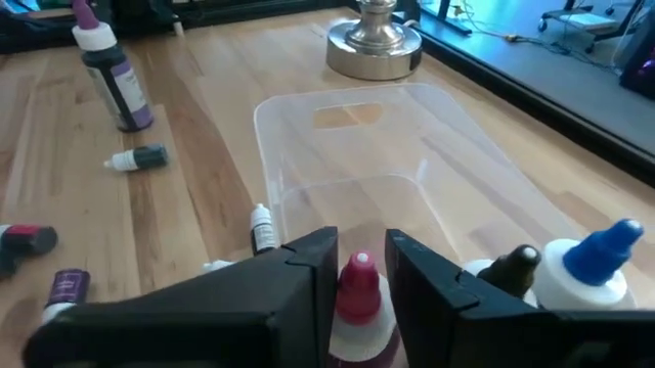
**Question:** How far does the camera sit from the spot at pixel x=503, y=300, in centimetres? No need to be exact.
**Answer:** The spot at pixel x=503, y=300 appears at a camera distance of 6 centimetres.

**Question:** Let me check the distance from the spot at pixel x=528, y=55 to the red-capped bottle at pixel x=357, y=281. Report lengths in centimetres. No need to be exact.
**Answer:** Going straight from the spot at pixel x=528, y=55 to the red-capped bottle at pixel x=357, y=281 covers 314 centimetres.

**Question:** When you look at this picture and think about how far things are from the camera, which would you say is nearer, the spot at pixel x=509, y=25 or the red-capped bottle at pixel x=357, y=281?
**Answer:** Of the spot at pixel x=509, y=25 and the red-capped bottle at pixel x=357, y=281, the lower depth value goes to the red-capped bottle at pixel x=357, y=281.

**Question:** Distance to the spot at pixel x=513, y=30 exceeds distance to the spot at pixel x=413, y=89 by how much, in centimetres? No need to be exact.
**Answer:** The spot at pixel x=513, y=30 is farther from the camera than the spot at pixel x=413, y=89 by 251 centimetres.

**Question:** How far is the spot at pixel x=535, y=237 from me, looking through this camera, in centimetres? No need to be exact.
**Answer:** The estimated depth of the spot at pixel x=535, y=237 from the camera is 25 centimetres.

